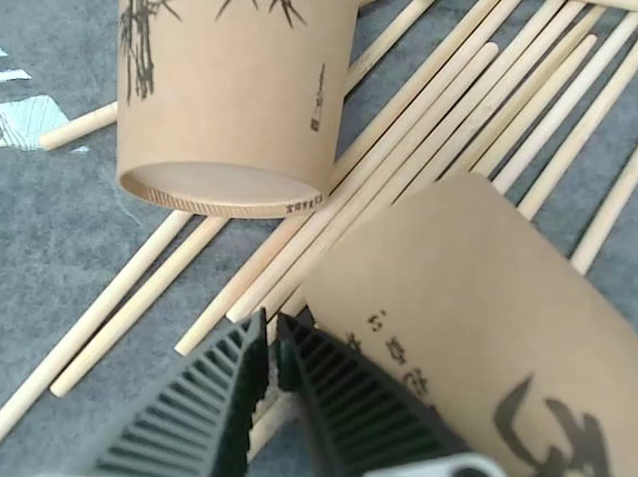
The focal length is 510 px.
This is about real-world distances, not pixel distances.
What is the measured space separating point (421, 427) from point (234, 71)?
77 millimetres

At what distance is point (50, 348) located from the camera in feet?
0.46

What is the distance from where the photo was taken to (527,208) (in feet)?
0.48

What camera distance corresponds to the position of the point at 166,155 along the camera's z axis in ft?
0.35

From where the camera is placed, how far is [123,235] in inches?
5.89

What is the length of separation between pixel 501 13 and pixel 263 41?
9.7 cm

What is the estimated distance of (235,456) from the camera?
3.71 inches

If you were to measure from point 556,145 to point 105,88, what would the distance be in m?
0.14

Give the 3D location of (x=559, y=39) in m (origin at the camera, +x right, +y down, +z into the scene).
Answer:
(0.076, -0.063, 0.164)

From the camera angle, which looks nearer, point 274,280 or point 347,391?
point 347,391

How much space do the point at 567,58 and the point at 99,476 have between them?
16.6cm

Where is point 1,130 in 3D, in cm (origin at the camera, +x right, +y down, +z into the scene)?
(-9.6, -3.3, 15.0)

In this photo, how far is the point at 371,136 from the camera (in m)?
0.15

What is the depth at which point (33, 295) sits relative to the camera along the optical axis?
0.14 metres

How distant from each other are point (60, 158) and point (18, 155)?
12 millimetres

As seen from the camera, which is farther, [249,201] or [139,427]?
[249,201]

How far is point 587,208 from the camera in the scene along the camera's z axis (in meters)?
0.15

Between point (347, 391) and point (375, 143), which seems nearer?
point (347, 391)

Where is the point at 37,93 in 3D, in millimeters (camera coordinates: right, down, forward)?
(-86, -44, 153)

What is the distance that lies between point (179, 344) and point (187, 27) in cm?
8.2

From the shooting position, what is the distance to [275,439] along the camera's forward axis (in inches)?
5.25
